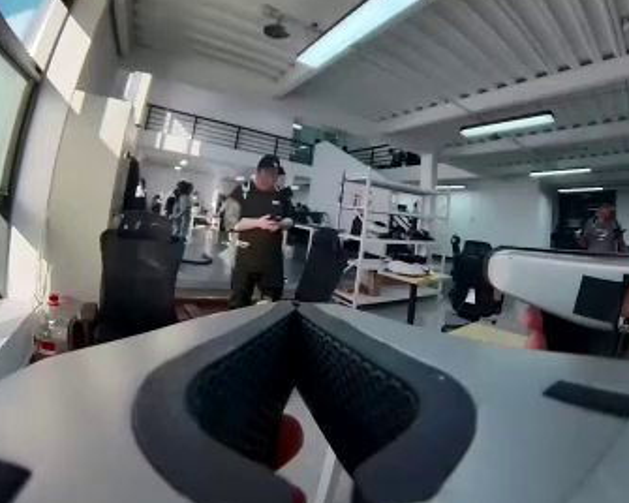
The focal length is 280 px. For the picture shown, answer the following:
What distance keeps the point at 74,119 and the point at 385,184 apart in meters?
3.485

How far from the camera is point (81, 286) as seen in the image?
1.528 m

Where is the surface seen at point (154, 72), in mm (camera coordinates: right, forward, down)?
(-1685, 2273, -1792)

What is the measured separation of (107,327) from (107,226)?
63.2 centimetres

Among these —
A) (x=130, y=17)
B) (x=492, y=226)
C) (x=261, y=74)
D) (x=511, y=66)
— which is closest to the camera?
(x=130, y=17)

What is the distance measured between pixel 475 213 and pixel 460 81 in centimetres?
312.3

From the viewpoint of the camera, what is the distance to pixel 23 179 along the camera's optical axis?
1216mm

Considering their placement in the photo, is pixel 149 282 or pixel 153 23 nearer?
pixel 149 282

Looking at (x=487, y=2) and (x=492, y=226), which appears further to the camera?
(x=492, y=226)

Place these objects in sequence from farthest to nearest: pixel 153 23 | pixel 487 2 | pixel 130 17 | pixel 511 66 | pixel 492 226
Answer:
pixel 492 226 → pixel 511 66 → pixel 153 23 → pixel 130 17 → pixel 487 2

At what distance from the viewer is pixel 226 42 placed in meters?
2.088

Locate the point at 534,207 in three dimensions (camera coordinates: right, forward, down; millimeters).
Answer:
(3759, 4267, -528)

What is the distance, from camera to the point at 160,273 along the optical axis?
1.612 metres

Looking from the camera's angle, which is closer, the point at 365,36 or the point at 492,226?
the point at 365,36

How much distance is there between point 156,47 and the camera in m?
2.167

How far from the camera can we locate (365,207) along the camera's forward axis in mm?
3582

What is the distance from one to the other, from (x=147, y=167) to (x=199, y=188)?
1116 mm

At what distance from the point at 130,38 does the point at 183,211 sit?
3.237 metres

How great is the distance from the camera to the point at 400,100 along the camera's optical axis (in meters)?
3.091

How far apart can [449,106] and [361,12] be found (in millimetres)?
2196

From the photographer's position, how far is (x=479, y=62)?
2.044 m

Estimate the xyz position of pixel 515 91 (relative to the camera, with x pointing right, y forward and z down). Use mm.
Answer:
(2157, 2323, -1509)

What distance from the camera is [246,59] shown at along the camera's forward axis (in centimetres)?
239.2
